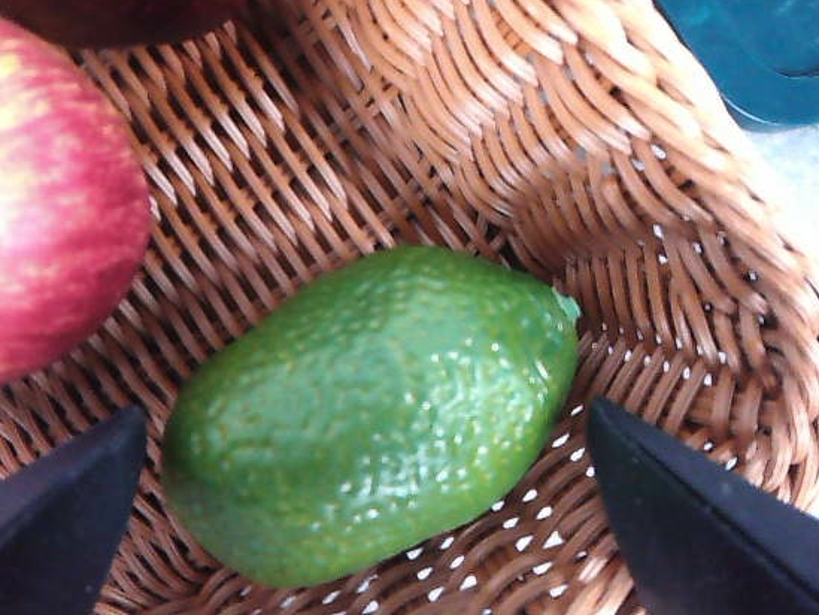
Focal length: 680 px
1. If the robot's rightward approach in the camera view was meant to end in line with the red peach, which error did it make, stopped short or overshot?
Overshot
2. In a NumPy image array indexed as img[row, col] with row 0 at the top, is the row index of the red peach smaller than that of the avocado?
Yes
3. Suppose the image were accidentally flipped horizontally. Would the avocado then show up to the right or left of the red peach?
Left
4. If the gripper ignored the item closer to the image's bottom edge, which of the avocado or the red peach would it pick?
The red peach
